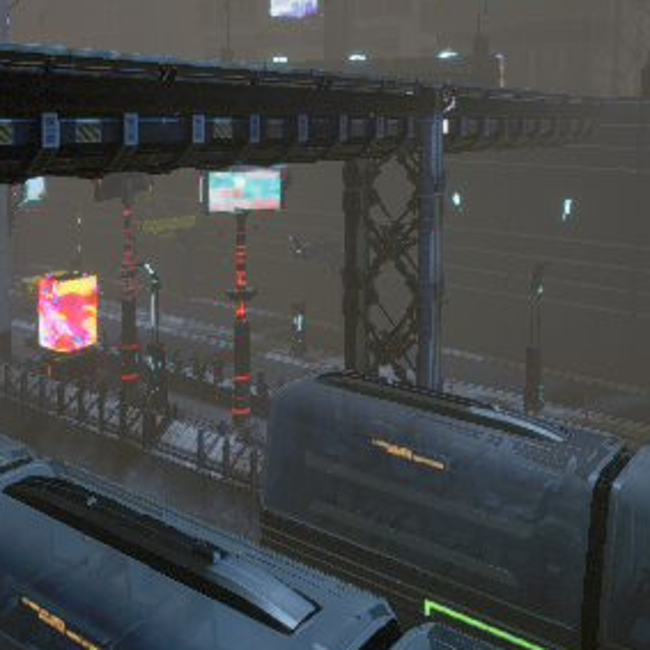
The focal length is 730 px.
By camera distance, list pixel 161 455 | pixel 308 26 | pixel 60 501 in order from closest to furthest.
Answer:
1. pixel 60 501
2. pixel 161 455
3. pixel 308 26

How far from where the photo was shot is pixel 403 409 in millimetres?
29369

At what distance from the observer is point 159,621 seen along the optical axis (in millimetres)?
13442

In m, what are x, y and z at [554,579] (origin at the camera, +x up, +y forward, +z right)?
(-5.15, 16.12, 4.89)

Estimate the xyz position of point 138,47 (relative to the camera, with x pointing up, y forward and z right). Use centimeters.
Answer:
(2661, 7044, -1741)

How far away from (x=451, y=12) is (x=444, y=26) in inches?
39.0

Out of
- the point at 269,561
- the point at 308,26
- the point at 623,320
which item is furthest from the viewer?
the point at 308,26

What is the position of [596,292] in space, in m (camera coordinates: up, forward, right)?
(1.32, 30.30, 11.58)

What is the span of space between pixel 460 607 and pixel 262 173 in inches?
599

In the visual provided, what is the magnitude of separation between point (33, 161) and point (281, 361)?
24.1 m

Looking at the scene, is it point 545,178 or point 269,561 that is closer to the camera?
point 269,561

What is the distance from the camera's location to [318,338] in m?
38.5

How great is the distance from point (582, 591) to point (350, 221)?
1152cm

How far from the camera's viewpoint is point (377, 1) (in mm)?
51916

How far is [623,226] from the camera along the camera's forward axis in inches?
1139

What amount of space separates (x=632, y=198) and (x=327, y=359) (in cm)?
1553

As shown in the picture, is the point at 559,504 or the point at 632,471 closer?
the point at 632,471

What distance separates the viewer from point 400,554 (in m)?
17.4

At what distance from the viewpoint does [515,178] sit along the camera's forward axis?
31510mm

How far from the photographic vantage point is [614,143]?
28.2 metres

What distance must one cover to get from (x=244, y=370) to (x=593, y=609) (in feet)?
51.6

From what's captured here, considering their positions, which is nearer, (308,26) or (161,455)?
(161,455)

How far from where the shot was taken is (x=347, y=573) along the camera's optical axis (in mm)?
17601
